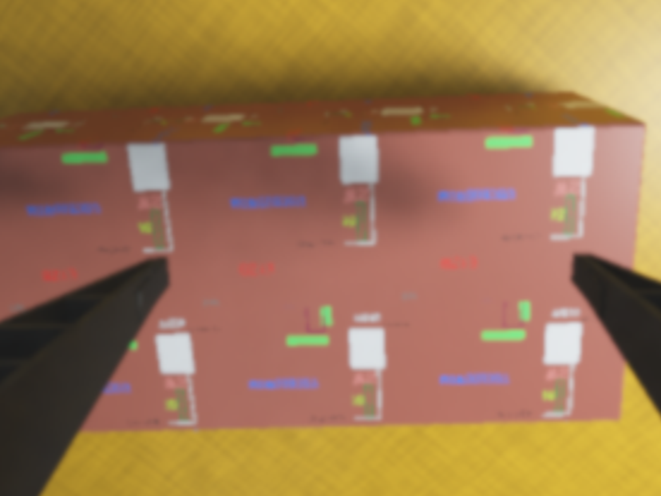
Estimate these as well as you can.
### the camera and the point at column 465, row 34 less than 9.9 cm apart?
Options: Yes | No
No

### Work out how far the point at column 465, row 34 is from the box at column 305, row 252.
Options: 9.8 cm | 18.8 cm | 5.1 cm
9.8 cm

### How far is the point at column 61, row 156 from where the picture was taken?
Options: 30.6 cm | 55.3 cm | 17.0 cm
17.0 cm

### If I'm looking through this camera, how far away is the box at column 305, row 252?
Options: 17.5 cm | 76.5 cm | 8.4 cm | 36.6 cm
17.5 cm

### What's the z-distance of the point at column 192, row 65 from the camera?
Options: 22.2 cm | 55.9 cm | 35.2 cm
22.2 cm

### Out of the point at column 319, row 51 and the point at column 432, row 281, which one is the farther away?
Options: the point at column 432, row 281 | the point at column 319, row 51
the point at column 319, row 51

